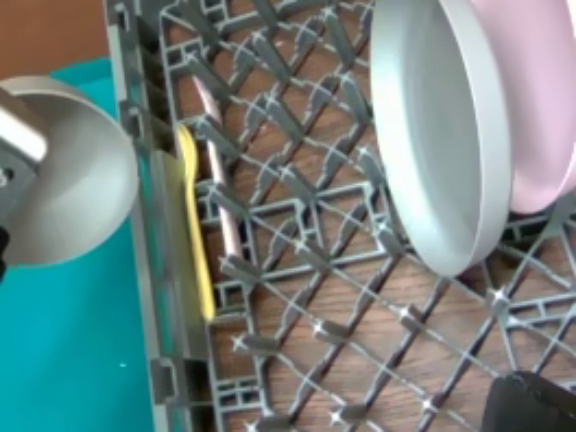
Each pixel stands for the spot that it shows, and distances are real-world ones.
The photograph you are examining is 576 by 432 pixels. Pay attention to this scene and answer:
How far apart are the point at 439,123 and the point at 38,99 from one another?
24.6cm

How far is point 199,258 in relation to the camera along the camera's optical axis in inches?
21.38

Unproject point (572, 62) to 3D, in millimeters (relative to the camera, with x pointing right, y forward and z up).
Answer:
(135, 366, 75)

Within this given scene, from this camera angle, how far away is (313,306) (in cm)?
54.4

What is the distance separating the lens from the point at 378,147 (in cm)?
55.5

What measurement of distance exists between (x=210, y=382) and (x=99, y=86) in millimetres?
289

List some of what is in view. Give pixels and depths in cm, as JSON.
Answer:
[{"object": "pale grey-blue plate", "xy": [441, 118], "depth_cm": 45.8}, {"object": "yellow spoon", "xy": [195, 221], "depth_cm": 55.3}]

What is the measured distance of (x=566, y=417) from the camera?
0.087 metres

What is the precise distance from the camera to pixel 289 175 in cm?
52.7

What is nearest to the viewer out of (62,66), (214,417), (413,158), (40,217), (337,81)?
(40,217)

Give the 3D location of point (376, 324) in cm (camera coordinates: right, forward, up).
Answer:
(5.9, 53.1, -7.5)

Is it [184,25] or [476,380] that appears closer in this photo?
[476,380]

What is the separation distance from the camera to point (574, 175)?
1.266 ft

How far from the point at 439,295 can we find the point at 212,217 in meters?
0.175

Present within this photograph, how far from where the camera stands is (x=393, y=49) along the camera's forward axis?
0.490 meters

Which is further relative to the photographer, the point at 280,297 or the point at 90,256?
the point at 90,256

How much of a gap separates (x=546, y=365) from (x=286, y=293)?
174 millimetres

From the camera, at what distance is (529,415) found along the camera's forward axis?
95mm
